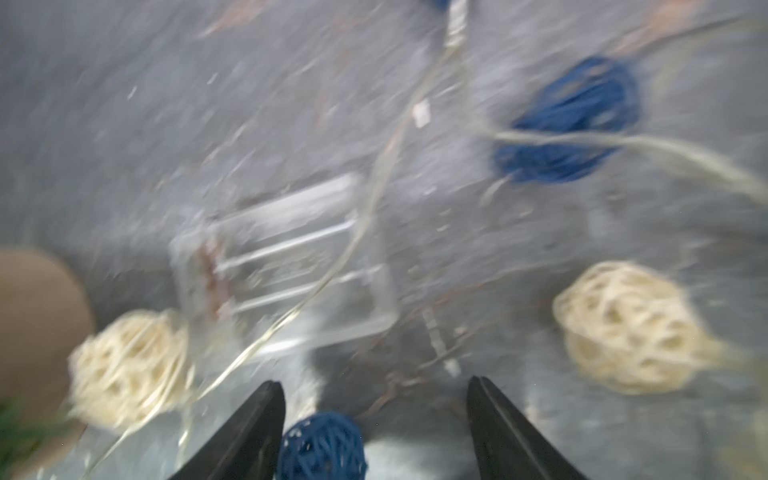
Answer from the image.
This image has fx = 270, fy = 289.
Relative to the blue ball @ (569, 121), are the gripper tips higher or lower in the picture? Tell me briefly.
The gripper tips are lower in the picture.

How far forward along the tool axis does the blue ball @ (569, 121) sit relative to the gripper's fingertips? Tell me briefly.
The blue ball @ (569, 121): 0.03 metres.

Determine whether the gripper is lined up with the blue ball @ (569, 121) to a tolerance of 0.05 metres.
No.

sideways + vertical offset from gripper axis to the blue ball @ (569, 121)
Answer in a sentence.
Move the gripper 0.06 metres right and 0.08 metres up.

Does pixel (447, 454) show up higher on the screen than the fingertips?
No.

